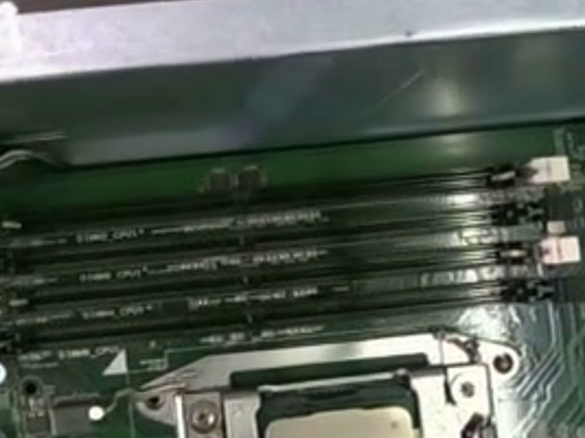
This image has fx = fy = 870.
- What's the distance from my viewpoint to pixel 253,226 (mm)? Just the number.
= 234
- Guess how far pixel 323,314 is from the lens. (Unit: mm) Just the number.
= 235
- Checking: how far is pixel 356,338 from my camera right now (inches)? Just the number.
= 9.3
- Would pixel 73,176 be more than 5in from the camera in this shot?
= yes
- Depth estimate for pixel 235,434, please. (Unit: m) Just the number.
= 0.224
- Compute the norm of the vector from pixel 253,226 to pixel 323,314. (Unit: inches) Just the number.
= 1.2
